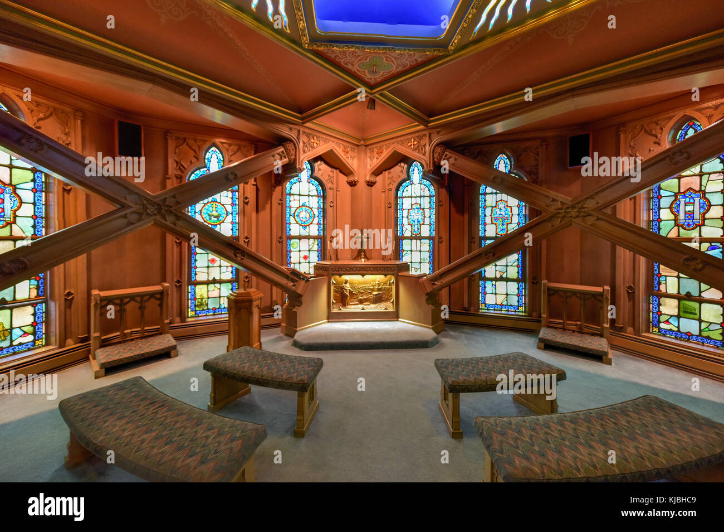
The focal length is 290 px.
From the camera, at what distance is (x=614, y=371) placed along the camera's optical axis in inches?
185

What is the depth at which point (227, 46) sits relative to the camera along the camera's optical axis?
4078 mm

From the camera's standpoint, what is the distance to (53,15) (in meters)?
3.26

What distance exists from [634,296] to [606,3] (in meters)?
4.97

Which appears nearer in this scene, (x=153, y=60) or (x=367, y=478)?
(x=367, y=478)

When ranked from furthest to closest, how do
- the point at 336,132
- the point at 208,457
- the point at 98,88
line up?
the point at 336,132
the point at 98,88
the point at 208,457

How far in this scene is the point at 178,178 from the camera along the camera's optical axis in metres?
6.29

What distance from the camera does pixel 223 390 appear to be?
368cm

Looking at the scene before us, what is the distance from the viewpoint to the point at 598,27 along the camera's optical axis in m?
3.61

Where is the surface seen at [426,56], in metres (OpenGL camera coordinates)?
(0.91, 2.97, -4.16)

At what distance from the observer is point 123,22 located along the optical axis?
138 inches

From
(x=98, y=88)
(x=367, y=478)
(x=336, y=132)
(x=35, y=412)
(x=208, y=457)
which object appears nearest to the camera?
(x=208, y=457)

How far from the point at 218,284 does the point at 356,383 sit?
4.49 m

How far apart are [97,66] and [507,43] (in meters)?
5.36

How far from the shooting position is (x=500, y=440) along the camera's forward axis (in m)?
2.15

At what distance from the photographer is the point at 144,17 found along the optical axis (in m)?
3.45

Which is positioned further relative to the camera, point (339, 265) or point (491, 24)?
point (339, 265)

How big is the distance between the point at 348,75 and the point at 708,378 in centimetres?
730

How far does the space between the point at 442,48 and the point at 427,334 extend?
16.1ft

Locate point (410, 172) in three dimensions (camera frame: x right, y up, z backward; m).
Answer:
(1.35, 2.62, -8.25)

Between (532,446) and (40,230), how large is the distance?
7.13m

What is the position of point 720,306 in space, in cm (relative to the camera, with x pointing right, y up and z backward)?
(586, -67, -479)

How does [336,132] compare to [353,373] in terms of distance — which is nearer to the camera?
[353,373]
